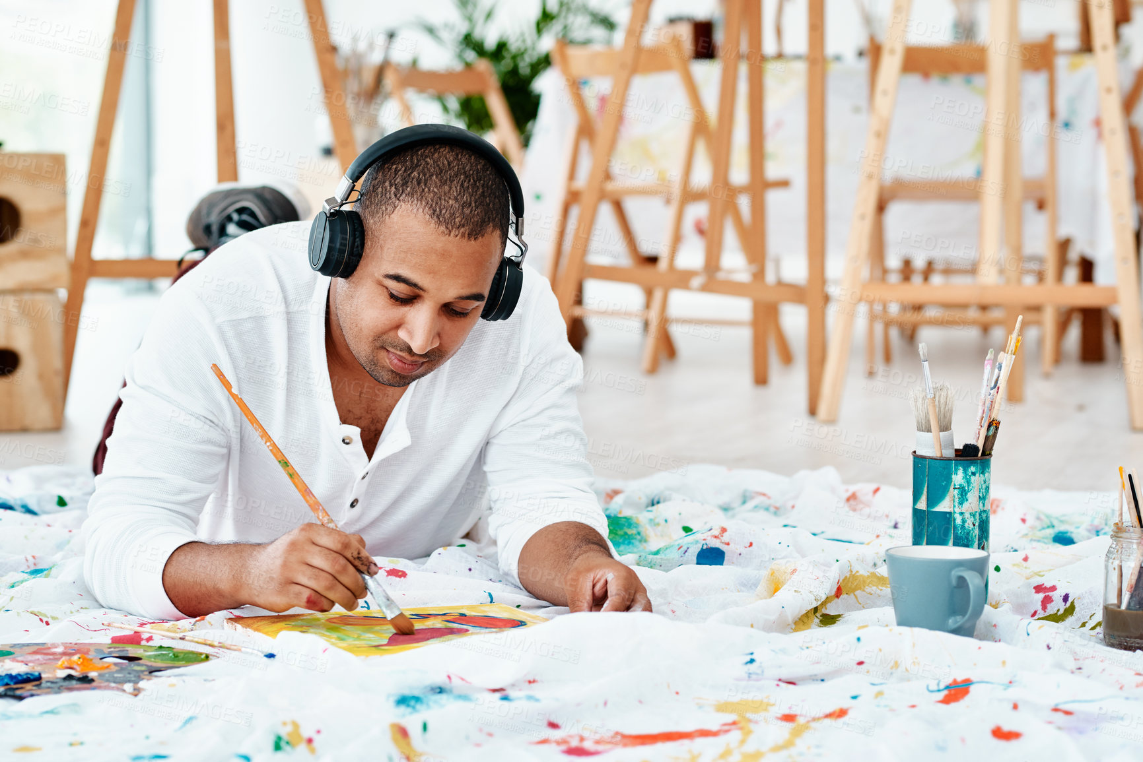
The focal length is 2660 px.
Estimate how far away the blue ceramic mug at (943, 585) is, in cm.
254.2
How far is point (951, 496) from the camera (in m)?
2.684
